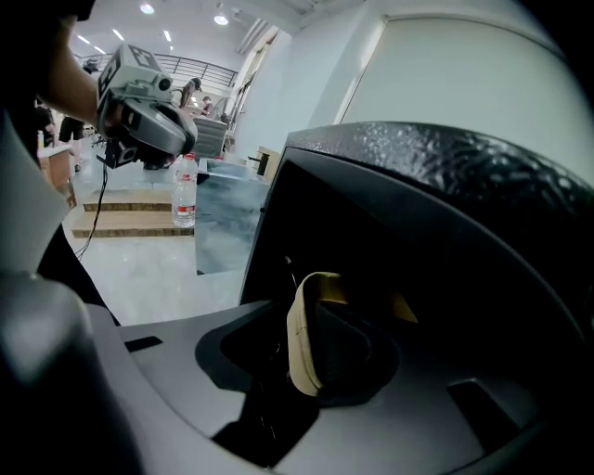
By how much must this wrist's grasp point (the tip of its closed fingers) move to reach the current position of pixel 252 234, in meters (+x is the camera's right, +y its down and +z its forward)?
(-0.344, -0.053, 0.965)

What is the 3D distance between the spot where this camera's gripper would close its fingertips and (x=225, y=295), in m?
1.125

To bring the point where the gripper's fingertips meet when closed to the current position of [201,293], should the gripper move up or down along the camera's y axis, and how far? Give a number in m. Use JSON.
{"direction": "down", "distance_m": 0.402}

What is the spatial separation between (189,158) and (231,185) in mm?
1049

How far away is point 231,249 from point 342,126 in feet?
3.719

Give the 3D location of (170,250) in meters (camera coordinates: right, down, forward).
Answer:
(-1.182, 0.156, 1.033)

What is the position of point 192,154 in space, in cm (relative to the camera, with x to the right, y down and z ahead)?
(-116.3, -88.5, 121.2)

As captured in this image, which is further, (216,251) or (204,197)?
(216,251)

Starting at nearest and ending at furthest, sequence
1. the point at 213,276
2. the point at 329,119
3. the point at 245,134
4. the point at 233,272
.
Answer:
1. the point at 329,119
2. the point at 213,276
3. the point at 233,272
4. the point at 245,134

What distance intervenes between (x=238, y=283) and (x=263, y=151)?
1.209 metres

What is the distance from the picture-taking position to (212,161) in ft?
3.160

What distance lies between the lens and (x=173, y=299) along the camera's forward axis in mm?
760

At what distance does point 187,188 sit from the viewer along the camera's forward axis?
40.99 inches

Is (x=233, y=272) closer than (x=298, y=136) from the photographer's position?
No

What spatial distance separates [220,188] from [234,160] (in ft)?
4.182

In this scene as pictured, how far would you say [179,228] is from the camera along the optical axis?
1173 mm

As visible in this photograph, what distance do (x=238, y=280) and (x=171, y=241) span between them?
2.634 feet

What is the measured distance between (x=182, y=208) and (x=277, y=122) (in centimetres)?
115.9

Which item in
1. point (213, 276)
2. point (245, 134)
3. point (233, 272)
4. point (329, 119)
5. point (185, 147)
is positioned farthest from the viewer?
point (245, 134)

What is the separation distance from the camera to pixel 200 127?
1337mm

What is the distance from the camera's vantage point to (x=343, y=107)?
752mm

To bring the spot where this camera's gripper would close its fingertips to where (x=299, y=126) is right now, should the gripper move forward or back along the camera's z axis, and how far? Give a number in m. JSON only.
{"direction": "forward", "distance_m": 0.709}

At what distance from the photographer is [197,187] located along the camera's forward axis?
0.654 m

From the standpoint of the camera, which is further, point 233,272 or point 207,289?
point 233,272

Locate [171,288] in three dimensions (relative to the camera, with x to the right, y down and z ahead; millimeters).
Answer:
(-956, 415, 806)

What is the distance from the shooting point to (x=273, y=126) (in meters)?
1.077

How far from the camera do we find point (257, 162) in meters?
1.144
